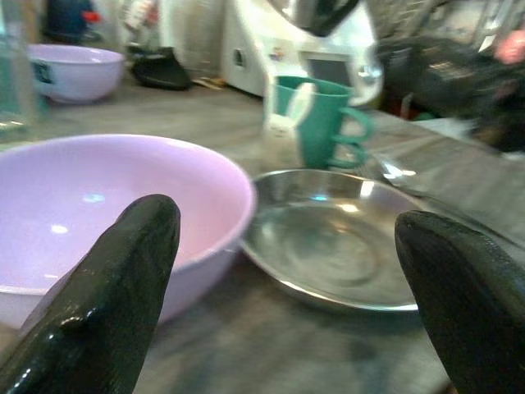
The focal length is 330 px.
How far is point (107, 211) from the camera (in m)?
0.21
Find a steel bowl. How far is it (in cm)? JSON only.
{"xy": [320, 234], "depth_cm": 26.1}
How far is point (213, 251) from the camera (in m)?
0.13
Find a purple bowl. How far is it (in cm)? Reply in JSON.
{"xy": [68, 186], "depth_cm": 19.7}
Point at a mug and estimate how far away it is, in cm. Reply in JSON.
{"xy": [307, 110], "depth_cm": 29.0}
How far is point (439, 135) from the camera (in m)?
0.59
